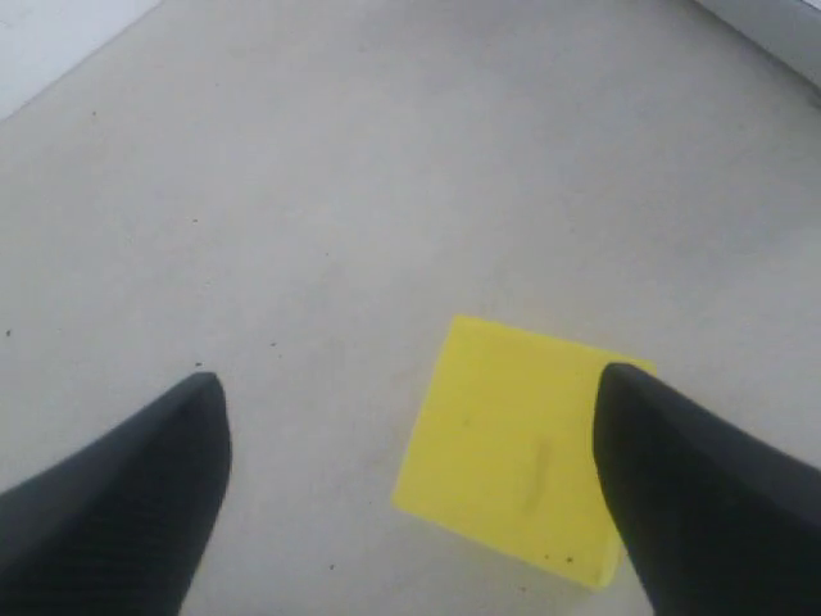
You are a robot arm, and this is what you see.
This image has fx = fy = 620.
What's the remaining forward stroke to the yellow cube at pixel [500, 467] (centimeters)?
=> 4.0cm along the approach axis.
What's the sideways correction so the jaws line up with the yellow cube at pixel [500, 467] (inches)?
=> 1.1in right to line up with the yellow cube at pixel [500, 467].
